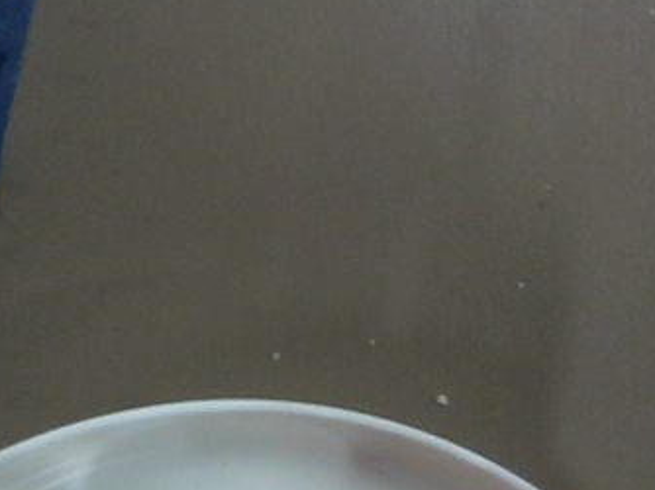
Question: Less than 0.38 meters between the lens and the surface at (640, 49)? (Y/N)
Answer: Y

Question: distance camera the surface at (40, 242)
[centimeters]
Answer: 16.5

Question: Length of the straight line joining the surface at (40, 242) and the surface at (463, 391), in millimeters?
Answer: 82

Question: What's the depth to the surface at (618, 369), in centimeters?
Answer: 17.2

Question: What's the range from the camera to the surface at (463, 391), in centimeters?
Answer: 17.0

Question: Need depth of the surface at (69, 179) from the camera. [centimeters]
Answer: 16.5

